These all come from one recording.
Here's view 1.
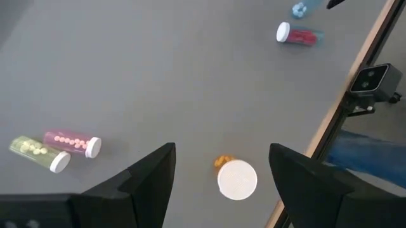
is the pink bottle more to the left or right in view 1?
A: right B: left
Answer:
B: left
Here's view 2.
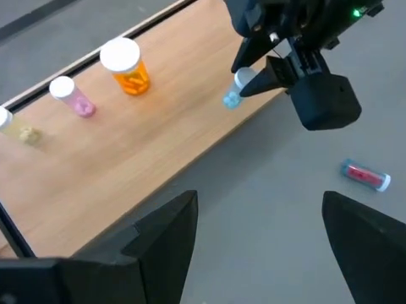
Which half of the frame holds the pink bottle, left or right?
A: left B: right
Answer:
A: left
